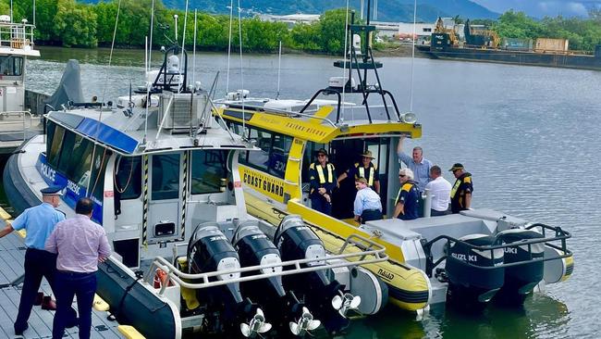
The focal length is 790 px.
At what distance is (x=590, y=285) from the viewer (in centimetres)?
1339

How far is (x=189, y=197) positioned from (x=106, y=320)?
8.96 feet

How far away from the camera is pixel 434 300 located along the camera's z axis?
10.8m

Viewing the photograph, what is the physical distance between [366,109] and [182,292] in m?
5.01

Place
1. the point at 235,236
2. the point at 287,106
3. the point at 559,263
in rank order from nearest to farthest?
the point at 235,236 < the point at 559,263 < the point at 287,106

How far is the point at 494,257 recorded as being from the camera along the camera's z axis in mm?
10141

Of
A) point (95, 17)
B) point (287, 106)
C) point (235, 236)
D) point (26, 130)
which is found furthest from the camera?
point (95, 17)

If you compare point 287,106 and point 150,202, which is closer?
point 150,202

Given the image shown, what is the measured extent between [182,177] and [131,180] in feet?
2.26

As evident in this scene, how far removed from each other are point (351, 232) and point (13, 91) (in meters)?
11.7

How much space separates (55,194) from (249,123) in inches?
274

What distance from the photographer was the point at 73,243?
22.9ft

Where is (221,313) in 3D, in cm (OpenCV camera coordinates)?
(-88, 161, 881)

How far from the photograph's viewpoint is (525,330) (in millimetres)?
11117

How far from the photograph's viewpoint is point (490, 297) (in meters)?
10.5

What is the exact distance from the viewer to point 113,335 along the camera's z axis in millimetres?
7941

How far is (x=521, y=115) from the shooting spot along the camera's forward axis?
40969mm

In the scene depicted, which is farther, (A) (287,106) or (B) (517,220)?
(A) (287,106)

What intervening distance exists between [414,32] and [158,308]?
7.96m

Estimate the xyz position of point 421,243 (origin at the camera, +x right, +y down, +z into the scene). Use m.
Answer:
(1.65, 1.00, 10.76)

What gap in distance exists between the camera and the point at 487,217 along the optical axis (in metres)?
11.6

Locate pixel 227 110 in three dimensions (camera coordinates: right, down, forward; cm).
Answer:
(-139, -112, 1505)

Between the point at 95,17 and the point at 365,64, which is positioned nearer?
the point at 365,64
